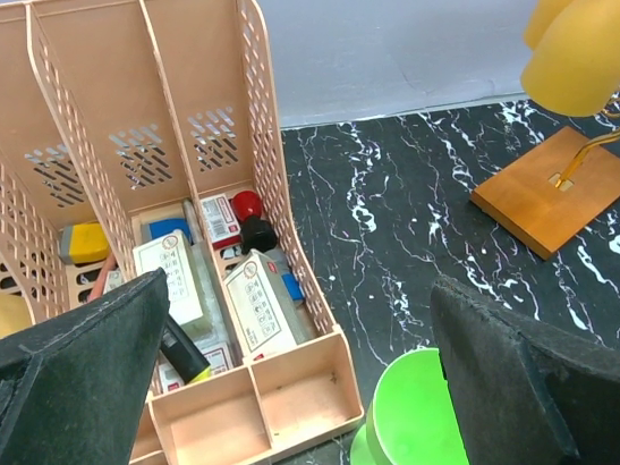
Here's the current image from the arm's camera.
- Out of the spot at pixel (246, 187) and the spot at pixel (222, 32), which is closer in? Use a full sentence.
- The nearer to the camera, of the spot at pixel (246, 187) and the spot at pixel (222, 32), is the spot at pixel (222, 32).
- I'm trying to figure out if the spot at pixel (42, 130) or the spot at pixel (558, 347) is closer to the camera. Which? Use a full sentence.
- In the comparison between the spot at pixel (42, 130) and the spot at pixel (558, 347), the closer to the camera is the spot at pixel (558, 347).
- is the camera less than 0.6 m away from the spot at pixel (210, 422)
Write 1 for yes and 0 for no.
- 1
